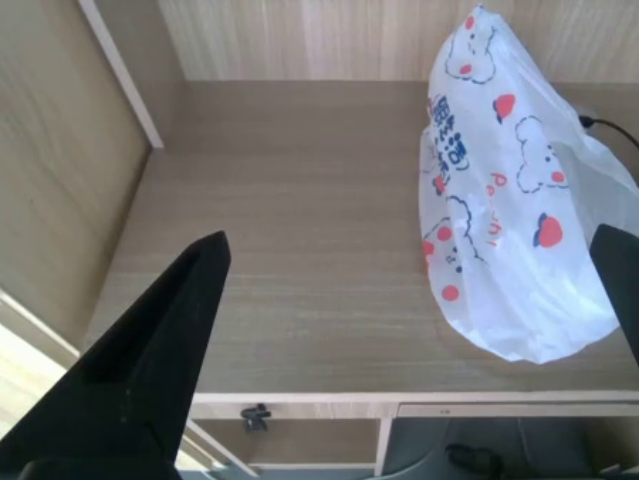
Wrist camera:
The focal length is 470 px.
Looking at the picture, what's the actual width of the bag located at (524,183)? Just about 287 mm.
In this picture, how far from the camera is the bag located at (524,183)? It's about 408 mm away.
